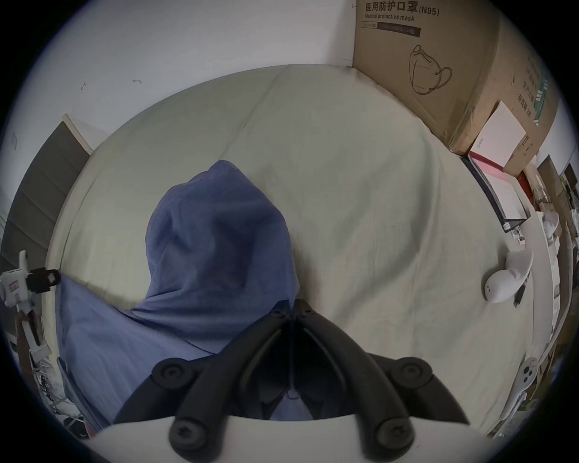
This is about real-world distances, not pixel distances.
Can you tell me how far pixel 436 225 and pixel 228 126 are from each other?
311 mm

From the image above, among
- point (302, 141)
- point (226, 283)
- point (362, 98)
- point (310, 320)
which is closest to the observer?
point (310, 320)

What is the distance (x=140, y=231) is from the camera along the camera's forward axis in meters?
0.155

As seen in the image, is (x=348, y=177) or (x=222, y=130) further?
(x=222, y=130)

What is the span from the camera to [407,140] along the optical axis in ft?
0.644

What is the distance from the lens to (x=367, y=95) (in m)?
0.277

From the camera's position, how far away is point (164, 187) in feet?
0.595

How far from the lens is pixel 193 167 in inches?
7.50

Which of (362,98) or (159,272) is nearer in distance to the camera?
(159,272)

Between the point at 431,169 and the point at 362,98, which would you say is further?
the point at 362,98

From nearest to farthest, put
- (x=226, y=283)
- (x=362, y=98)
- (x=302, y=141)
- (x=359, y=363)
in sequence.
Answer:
(x=359, y=363) < (x=226, y=283) < (x=302, y=141) < (x=362, y=98)

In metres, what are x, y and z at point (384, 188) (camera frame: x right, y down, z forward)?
(0.098, -0.044, 0.156)

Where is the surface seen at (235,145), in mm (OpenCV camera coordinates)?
(-71, -114, 201)

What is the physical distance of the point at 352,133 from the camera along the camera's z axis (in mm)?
201

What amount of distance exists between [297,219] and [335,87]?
0.371 m

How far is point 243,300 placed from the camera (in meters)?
0.126

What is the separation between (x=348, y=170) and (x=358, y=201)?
42 millimetres

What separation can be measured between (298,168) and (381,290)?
141mm

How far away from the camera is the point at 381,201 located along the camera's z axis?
14.9cm

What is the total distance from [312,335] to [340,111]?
1.013ft

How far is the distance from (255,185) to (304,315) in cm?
13.0

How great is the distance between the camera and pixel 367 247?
0.431 ft

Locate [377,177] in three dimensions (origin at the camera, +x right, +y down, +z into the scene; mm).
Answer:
(95, -59, 163)
